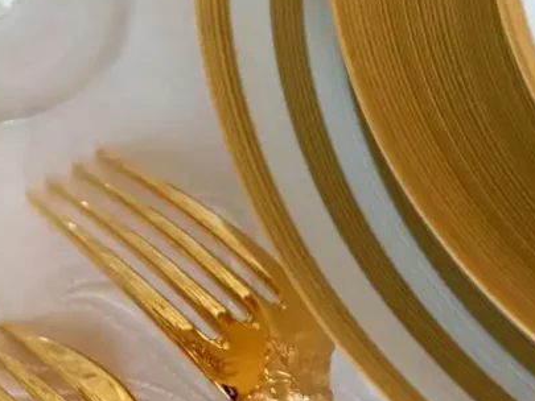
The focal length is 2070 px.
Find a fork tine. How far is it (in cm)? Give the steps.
Position in the image: (131, 284)
Edges: (29, 193), (210, 356)
Apparent size = √((210 - 29)² + (356 - 193)²) = 244 px
Physical size ≈ 4.9 cm
Depth = focal length × physical size / apparent size = 2070 × 4.9 / 244 = 41.6 cm
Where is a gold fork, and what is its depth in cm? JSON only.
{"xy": [292, 388], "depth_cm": 40.7}
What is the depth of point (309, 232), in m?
0.392
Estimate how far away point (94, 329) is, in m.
0.422
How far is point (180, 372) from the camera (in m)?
0.418
